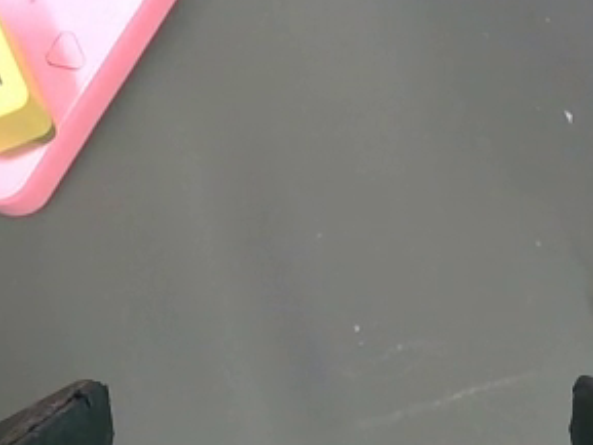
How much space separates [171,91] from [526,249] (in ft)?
0.60

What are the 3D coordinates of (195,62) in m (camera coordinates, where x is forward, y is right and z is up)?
(0.376, -0.046, 0.072)

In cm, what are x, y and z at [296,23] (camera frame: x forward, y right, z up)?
(39.0, 0.0, 9.4)

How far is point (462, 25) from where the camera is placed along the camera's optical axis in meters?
0.41

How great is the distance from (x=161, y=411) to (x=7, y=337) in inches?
2.75

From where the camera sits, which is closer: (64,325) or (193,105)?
(64,325)

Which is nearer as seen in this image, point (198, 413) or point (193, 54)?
point (198, 413)

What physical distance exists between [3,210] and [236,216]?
0.10 m

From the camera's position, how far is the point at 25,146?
317 millimetres

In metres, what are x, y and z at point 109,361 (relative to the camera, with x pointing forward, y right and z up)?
(0.336, -0.078, -0.059)

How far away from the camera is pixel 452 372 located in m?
0.36

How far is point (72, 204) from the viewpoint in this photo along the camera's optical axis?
350 millimetres

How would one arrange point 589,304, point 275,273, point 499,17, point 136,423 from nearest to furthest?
point 136,423
point 275,273
point 589,304
point 499,17

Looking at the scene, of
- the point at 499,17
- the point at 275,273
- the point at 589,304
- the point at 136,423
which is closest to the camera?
the point at 136,423

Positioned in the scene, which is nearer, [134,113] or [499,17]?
[134,113]

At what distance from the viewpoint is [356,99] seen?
386mm

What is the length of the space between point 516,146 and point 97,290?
0.21 meters

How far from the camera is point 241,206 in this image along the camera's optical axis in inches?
14.30

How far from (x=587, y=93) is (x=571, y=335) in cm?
12.6

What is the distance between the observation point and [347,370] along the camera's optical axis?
0.35 m

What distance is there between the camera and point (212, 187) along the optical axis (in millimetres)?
363

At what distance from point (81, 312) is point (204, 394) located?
2.45 inches

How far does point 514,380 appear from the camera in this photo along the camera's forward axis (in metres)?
0.37
